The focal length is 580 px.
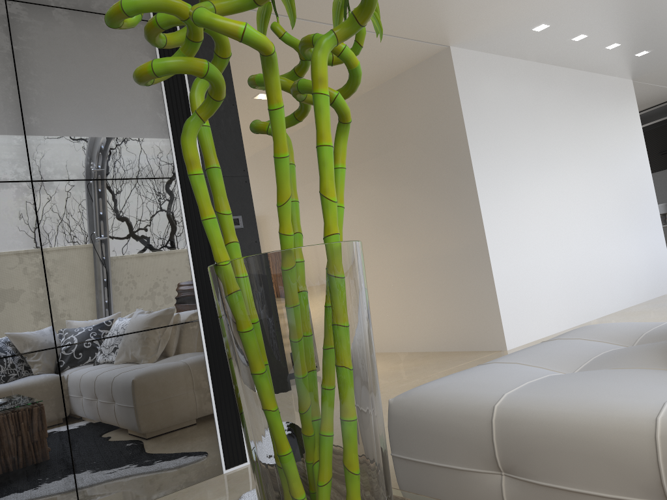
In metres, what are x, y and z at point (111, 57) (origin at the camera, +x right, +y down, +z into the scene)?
(-1.15, -1.00, 2.99)

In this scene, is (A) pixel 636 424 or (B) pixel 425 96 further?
(B) pixel 425 96

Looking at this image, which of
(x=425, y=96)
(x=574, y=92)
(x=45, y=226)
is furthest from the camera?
(x=574, y=92)

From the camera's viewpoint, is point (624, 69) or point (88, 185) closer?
point (88, 185)

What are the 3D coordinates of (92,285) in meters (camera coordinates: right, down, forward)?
(-1.15, 0.17, 2.77)

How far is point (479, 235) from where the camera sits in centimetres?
541

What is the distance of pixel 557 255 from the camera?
19.9 feet

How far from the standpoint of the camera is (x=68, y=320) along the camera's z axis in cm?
268

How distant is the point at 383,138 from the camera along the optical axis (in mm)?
6272

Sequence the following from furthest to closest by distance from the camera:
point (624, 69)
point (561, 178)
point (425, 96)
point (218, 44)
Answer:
point (624, 69) > point (561, 178) > point (425, 96) > point (218, 44)

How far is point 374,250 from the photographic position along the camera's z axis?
258 inches

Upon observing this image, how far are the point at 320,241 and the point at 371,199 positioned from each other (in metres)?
1.10

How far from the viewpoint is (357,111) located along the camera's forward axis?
6551 millimetres

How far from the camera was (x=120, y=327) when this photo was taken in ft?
9.25

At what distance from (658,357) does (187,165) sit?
171cm

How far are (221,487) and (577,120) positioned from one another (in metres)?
5.84

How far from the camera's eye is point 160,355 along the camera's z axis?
2919mm

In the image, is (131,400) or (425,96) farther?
(425,96)

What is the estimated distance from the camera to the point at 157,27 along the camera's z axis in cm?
77

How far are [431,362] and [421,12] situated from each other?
3.05 meters

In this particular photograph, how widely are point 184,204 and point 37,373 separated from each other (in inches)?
43.3

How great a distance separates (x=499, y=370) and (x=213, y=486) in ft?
5.31

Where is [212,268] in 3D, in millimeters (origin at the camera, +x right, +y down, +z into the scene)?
(-148, 23, 704)
